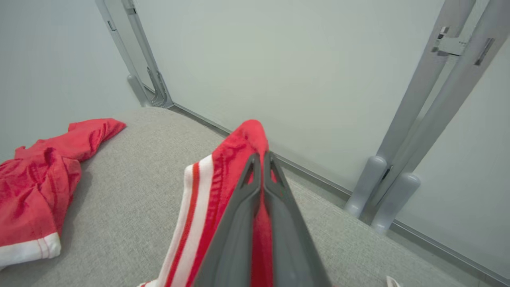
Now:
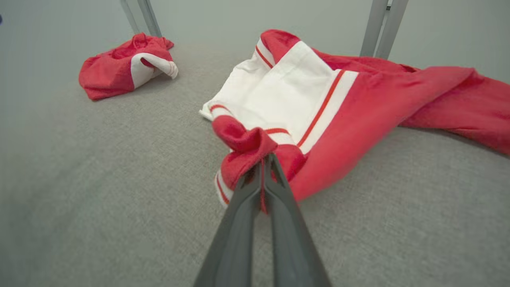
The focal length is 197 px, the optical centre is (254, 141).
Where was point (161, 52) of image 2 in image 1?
[29, 227]
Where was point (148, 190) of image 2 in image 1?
out of view
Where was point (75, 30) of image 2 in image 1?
[55, 71]
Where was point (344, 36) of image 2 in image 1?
[361, 115]
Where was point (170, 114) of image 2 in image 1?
out of view
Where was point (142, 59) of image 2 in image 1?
out of view
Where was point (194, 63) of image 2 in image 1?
[111, 202]
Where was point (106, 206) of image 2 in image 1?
out of view
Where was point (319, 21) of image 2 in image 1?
[327, 90]
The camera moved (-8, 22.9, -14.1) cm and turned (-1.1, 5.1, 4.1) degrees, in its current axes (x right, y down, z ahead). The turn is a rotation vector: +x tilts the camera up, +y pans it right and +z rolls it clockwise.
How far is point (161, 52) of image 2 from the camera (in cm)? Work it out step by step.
In image 1: (29, 227)
Lens distortion: too large to triangulate
Depth by eye ≈ 29.8 cm
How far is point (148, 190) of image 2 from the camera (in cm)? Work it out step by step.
In image 1: out of view, so can't triangulate
Depth by eye ≈ 17.0 cm
